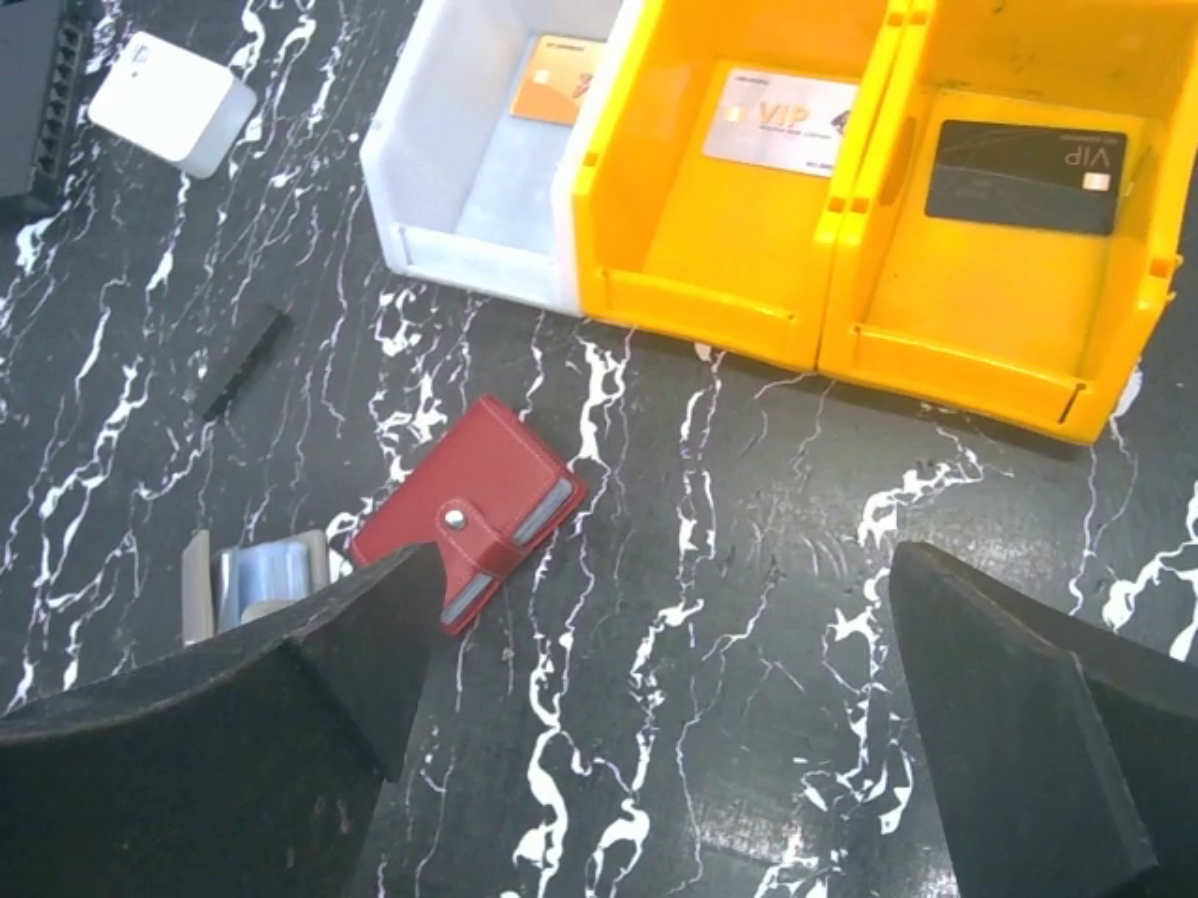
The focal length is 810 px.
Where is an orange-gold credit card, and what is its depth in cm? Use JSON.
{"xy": [566, 57], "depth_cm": 47.3}
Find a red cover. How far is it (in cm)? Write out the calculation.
Pixel: (489, 472)
Endpoints: (415, 469), (519, 564)
Size in the image = sqrt((519 - 415)^2 + (564 - 469)^2) = 141 px
Actual size ≈ 7.1 cm
Distance from the camera = focal length * actual size / size in the image = 810 * 7.1 / 141 = 40.8 cm
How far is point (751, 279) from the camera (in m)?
0.415
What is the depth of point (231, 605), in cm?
41.2
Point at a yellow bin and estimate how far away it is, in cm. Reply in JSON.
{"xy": [1008, 260], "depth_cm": 38.3}
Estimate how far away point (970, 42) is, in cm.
37.7
